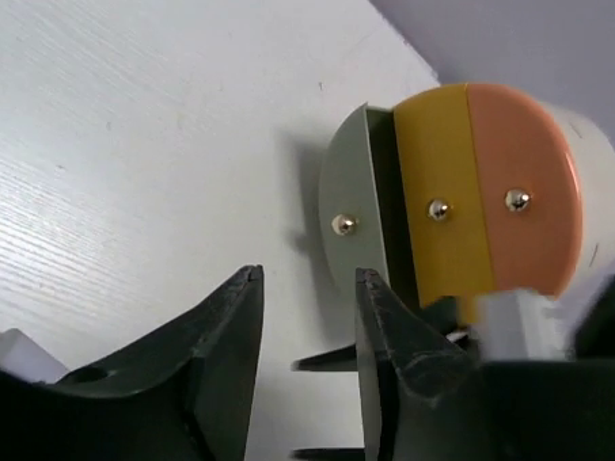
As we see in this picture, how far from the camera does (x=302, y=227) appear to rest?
0.546 m

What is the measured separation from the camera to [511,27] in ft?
2.280

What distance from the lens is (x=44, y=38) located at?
38.9cm

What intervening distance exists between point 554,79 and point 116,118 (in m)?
0.628

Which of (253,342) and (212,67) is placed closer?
(253,342)

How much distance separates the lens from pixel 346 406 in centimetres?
55.9

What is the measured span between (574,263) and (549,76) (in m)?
0.443

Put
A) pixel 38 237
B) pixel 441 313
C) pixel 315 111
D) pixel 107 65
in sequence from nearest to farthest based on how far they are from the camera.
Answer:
pixel 441 313
pixel 38 237
pixel 107 65
pixel 315 111

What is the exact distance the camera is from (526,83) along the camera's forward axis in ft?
2.556

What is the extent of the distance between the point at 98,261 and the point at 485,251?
0.317 meters

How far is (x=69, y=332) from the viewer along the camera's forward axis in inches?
14.89

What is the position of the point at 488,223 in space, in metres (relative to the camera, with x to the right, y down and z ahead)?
(0.158, -0.007, 0.460)

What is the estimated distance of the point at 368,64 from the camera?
0.664 meters

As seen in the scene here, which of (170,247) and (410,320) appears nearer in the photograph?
(410,320)

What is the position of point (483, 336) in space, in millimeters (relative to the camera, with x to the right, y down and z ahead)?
(85, 52, 256)

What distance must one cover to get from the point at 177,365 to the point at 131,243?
35.6 cm

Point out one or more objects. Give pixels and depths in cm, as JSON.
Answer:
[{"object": "big cream drum", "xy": [500, 201], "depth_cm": 45.0}]

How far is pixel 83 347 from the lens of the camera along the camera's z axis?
1.256ft
